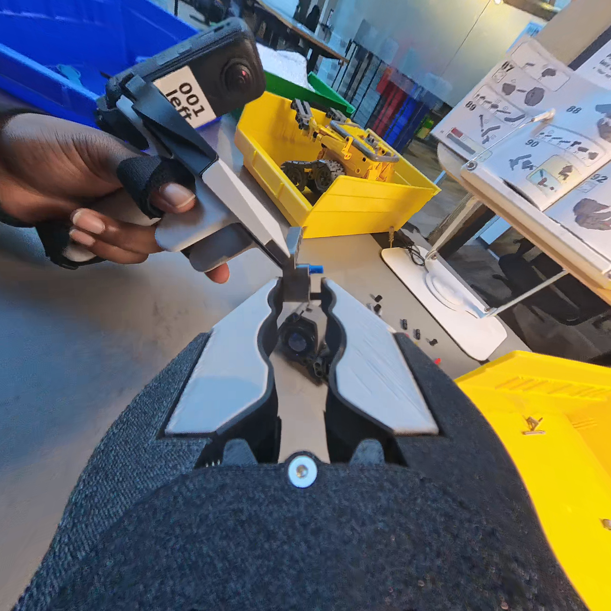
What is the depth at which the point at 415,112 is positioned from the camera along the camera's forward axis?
156.28 inches

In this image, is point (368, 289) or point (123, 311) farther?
point (368, 289)

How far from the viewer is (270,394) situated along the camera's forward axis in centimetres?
7.3

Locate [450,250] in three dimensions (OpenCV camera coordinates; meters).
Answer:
(1.121, -0.427, 1.983)

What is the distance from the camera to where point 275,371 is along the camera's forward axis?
0.221 m

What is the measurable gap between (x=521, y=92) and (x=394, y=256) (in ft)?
0.806

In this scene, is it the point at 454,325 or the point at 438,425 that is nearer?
the point at 438,425

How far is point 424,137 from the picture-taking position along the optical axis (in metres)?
4.643

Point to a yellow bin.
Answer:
(363, 205)

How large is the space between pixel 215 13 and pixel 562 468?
4783 millimetres

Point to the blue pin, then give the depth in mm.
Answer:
[314,268], 150 mm

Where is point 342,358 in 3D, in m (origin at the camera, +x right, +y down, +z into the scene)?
(0.012, 0.017, 0.084)

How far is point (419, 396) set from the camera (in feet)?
0.234

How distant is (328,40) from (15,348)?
22.494 feet

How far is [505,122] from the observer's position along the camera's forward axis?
0.322m

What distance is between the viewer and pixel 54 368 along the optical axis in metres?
0.159

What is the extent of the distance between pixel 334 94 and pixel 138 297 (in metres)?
0.725

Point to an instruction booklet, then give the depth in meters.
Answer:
(545,149), 0.294 meters

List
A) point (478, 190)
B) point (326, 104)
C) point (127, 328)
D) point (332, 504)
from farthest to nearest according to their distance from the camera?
point (326, 104) → point (478, 190) → point (127, 328) → point (332, 504)

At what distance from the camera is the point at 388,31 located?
13.007 feet

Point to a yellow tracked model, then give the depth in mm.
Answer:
(350, 155), 360 mm
